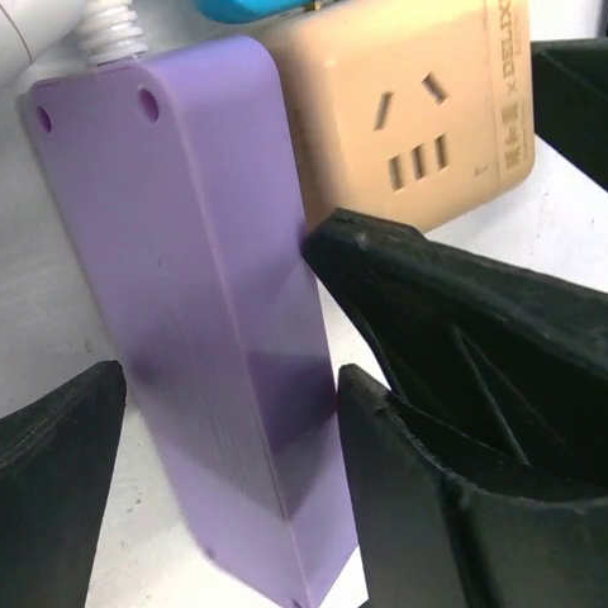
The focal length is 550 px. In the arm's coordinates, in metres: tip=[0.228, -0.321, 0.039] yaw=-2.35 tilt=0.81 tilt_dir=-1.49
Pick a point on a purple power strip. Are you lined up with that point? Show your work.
Purple power strip: at (194, 291)
Where the gripper would land if lowered straight down: (227, 372)
Offset right in the image ≈ -0.019 m
Offset up in the image ≈ 0.031 m
Image right, in the arm's axes = (cos(yaw), sin(yaw)) = (cos(-2.35), sin(-2.35)) = (-0.703, -0.711)
Image up, in the arm's axes = (-sin(yaw), cos(yaw)) = (0.711, -0.703)
Move = offset right * image right + offset up * image up = -0.019 * (-0.703, -0.711) + 0.031 * (0.711, -0.703) = (0.035, -0.008) m
Target = tip + move = (0.228, -0.321) + (0.035, -0.008) = (0.263, -0.329) m
Length of the move = sqrt(0.035^2 + (-0.008)^2) = 0.036 m
Lined up (within 0.02 m)? 0.036 >= 0.02, so no
